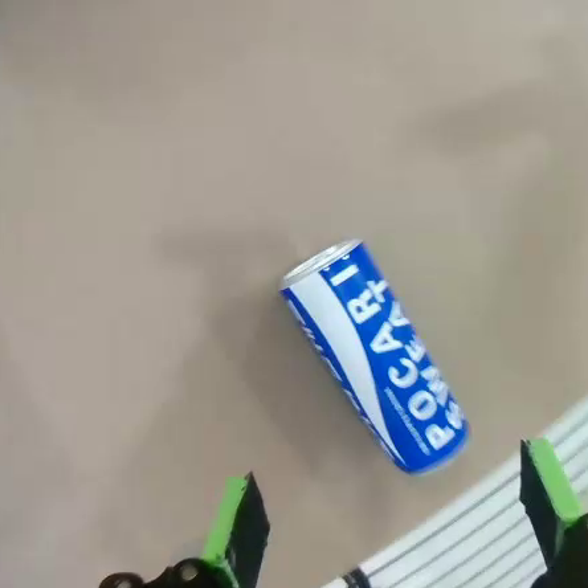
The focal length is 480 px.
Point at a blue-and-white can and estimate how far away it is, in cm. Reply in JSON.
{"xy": [339, 297], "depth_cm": 23.5}
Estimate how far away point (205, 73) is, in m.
0.24
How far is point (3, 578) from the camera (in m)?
0.20
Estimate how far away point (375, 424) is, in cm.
25.1
